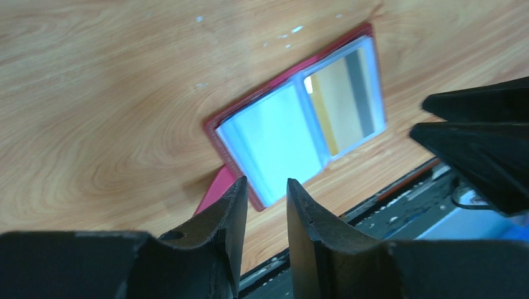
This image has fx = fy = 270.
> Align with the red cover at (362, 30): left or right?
right
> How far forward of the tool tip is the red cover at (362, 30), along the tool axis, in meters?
0.134
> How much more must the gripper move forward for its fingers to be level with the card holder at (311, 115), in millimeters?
82
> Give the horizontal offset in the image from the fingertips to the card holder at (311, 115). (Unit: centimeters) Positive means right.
3.6
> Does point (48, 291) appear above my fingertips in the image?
no
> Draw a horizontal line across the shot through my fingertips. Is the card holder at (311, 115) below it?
no
